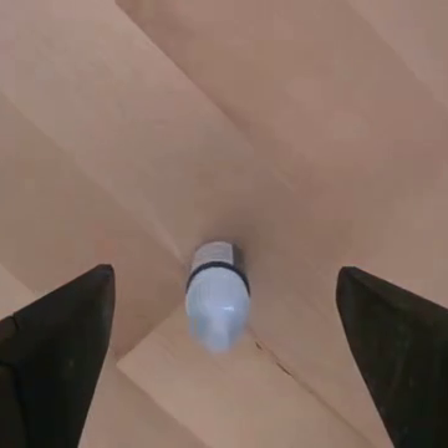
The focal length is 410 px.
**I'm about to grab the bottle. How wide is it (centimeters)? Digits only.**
1.8

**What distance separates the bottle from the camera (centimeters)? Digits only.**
11.3

